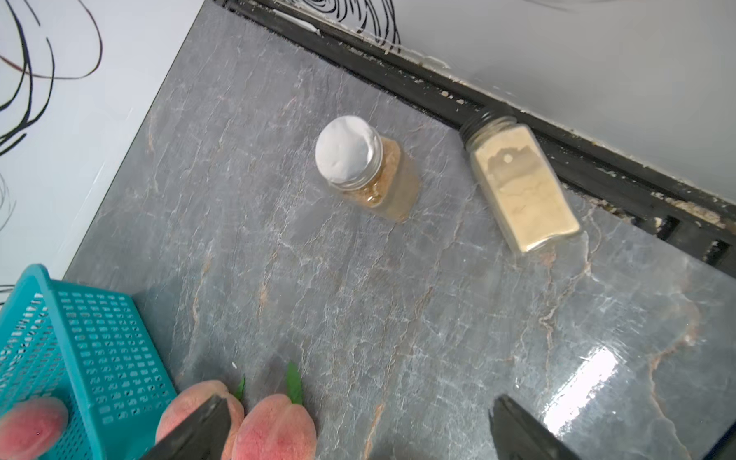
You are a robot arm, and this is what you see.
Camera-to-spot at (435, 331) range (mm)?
251mm
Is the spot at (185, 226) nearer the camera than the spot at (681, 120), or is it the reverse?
The spot at (681, 120)
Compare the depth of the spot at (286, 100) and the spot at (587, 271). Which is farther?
The spot at (286, 100)
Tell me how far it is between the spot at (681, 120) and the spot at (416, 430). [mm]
292mm
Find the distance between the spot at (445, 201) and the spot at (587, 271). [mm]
118mm
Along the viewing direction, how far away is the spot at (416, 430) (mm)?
248mm
